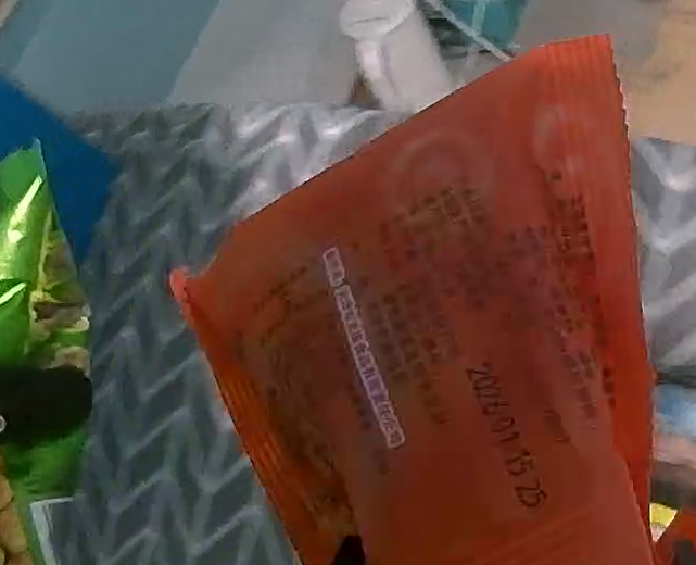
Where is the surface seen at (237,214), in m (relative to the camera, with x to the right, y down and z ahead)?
(-0.056, -0.034, 0.331)

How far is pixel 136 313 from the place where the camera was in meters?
0.34

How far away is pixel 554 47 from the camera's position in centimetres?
11.5

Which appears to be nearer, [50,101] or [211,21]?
[50,101]

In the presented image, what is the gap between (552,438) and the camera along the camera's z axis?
0.09 m

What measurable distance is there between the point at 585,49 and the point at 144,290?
27.6cm

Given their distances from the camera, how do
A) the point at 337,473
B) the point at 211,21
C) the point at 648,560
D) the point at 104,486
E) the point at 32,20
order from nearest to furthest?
the point at 648,560 → the point at 337,473 → the point at 104,486 → the point at 32,20 → the point at 211,21

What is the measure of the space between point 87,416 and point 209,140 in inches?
8.26

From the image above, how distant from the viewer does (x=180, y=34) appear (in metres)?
0.83

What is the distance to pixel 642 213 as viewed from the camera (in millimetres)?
246

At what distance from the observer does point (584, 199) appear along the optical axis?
10.4 cm

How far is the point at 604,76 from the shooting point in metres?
0.11

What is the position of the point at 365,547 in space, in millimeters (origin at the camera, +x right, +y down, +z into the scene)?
(2, 42, 103)

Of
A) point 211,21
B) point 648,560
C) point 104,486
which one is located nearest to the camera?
point 648,560

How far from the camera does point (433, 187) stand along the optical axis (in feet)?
0.36

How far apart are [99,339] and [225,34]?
676mm

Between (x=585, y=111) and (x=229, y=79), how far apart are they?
2.936ft

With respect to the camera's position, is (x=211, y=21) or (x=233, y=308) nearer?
(x=233, y=308)

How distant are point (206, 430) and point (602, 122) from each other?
235mm

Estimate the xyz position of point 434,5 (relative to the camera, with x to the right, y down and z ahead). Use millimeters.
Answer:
(125, -477, 1079)

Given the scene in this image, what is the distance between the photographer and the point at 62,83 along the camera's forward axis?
0.68m

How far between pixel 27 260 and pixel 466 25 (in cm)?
105.6
